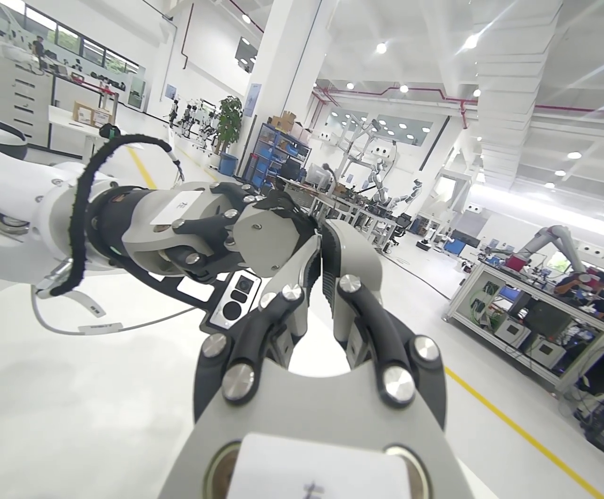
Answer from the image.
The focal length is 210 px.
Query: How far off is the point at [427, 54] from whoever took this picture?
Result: 173.9 inches.
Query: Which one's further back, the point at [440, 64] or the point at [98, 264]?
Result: The point at [440, 64].
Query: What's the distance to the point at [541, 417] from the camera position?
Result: 69.5 inches.
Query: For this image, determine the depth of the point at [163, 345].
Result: 15.9 inches.
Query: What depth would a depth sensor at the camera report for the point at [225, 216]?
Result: 5.0 inches.
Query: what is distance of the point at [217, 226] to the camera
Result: 5.0 inches.
